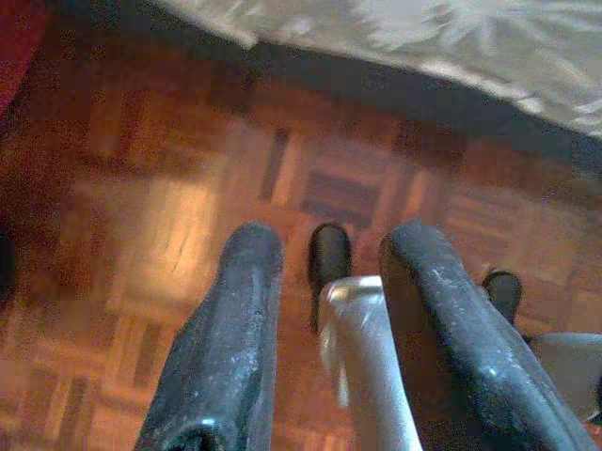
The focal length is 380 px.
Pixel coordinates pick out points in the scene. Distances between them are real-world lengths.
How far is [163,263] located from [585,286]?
77.5cm

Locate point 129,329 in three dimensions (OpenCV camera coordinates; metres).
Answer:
(-0.317, 0.184, 0.686)

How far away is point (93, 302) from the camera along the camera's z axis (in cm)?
68.1

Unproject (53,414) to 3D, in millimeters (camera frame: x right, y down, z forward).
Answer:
(-472, 352, 708)

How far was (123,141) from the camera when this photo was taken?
662 mm

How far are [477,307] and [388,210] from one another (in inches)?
24.62

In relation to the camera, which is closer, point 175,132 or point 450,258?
point 450,258

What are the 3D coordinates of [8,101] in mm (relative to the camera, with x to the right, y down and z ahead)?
(-466, -203, 591)

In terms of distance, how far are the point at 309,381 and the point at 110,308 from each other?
0.39m

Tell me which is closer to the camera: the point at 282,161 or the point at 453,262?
the point at 453,262

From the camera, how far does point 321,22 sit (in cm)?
39.2

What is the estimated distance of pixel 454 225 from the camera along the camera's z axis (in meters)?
0.68

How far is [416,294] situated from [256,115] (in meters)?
0.63

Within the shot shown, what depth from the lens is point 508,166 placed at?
66.7cm

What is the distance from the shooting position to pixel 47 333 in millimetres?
687

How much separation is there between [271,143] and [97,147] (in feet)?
1.01

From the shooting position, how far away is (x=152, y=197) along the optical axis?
66.9 cm

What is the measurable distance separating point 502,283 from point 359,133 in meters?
0.38

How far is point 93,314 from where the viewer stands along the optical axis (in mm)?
684

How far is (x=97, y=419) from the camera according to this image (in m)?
0.71

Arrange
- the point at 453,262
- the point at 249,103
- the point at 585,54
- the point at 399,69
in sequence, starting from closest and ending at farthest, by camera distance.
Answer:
the point at 453,262 → the point at 585,54 → the point at 399,69 → the point at 249,103

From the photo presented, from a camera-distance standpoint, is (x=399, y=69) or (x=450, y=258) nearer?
(x=450, y=258)

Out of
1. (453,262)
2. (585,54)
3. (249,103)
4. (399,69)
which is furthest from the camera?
(249,103)
